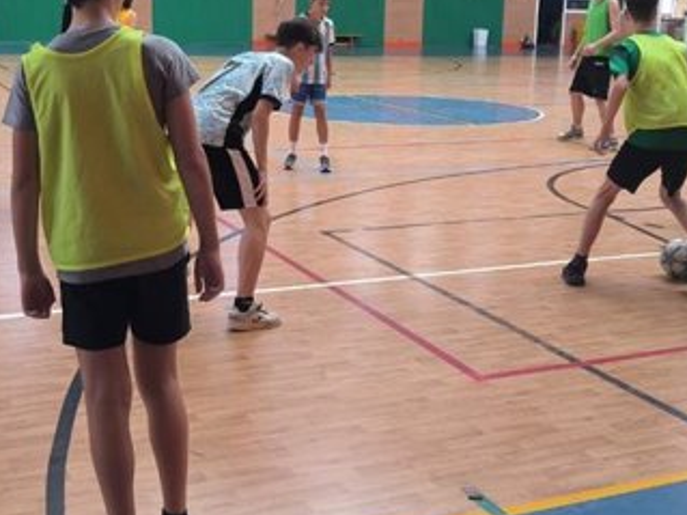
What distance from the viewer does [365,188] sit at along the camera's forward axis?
9222mm

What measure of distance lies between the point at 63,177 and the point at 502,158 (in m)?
8.77

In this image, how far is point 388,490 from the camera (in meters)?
3.69

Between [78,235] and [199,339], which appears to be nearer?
[78,235]

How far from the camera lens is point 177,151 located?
2.76 metres

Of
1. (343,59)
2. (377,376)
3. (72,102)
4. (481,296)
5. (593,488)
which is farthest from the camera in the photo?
(343,59)

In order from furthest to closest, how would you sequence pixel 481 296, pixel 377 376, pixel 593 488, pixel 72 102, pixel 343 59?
pixel 343 59 > pixel 481 296 > pixel 377 376 > pixel 593 488 > pixel 72 102

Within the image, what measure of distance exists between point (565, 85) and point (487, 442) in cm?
1690

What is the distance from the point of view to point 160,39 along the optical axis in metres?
2.73

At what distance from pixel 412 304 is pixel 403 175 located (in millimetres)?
4176

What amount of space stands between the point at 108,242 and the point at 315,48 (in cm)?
254

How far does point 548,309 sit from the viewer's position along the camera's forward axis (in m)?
5.88

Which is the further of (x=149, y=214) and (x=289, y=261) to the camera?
(x=289, y=261)

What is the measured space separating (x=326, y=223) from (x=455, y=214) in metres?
1.10

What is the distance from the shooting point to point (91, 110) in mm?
2645

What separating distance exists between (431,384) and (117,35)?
2.53 meters

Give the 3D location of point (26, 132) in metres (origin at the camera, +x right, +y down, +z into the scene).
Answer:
(-0.82, -0.33, 2.75)

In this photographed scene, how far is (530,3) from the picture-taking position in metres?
29.7

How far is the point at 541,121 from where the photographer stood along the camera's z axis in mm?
14330

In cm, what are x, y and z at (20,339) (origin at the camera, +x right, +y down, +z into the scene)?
(-155, 39, 515)

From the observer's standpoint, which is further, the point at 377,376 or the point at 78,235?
the point at 377,376

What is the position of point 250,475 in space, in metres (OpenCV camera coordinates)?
(-0.33, 0.76, 3.79)

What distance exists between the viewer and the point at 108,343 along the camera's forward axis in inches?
111
